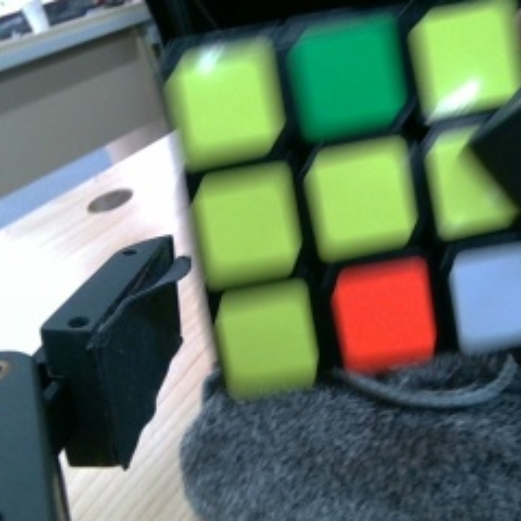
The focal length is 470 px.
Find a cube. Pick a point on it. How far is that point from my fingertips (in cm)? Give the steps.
Where the fingertips would meet: pixel (336, 268), depth ≈ 11.2 cm
Cube: pixel (357, 196), depth ≈ 6.5 cm
Forward = object depth - fingertip depth = 6.5 - 11.2 = -4.7 cm
Right of the fingertips ≈ -0.1 cm
Down from the fingertips ≈ -1.1 cm
Straight-line distance = √(forward² + right² + down²) = √((-4.7)² + (-0.1)² + (-1.1)²) = 4.8 cm
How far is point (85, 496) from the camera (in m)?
0.221
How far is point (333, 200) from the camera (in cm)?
6.8
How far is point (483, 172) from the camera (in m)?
0.064
